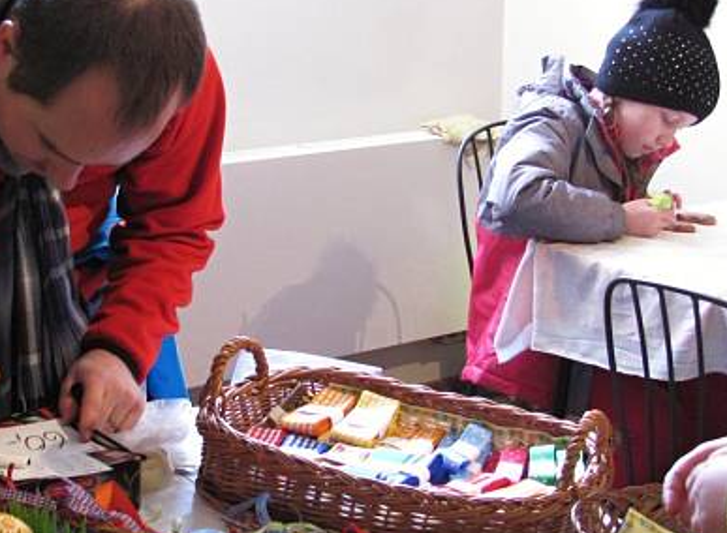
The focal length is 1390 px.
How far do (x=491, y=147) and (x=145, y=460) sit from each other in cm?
260

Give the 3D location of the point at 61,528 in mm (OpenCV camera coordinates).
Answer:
(-279, 242, 1267)

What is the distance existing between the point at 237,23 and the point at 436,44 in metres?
0.76

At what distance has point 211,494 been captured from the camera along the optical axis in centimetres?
163

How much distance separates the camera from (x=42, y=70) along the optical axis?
1.54 m

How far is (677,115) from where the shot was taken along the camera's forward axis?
317 centimetres

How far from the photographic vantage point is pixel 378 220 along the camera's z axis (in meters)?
4.03

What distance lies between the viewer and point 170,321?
1.97m

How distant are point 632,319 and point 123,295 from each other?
4.52 ft

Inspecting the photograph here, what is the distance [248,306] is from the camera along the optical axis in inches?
150

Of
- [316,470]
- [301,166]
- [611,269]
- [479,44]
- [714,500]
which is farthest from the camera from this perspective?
[479,44]

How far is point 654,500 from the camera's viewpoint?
1559mm

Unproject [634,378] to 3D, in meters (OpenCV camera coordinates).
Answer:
(0.59, 0.25, 3.11)

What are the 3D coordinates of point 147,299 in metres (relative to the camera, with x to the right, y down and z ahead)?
(-0.30, 0.05, 1.92)

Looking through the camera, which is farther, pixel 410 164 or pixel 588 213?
pixel 410 164

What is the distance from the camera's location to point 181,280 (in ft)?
6.49

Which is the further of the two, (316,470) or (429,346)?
(429,346)

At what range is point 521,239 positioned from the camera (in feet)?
10.5

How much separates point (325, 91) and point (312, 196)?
40 cm

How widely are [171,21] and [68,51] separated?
0.39 feet

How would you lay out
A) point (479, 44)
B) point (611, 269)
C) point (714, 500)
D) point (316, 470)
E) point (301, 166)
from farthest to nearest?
1. point (479, 44)
2. point (301, 166)
3. point (611, 269)
4. point (316, 470)
5. point (714, 500)

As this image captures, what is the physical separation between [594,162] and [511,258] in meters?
0.29

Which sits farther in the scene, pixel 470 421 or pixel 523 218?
pixel 523 218
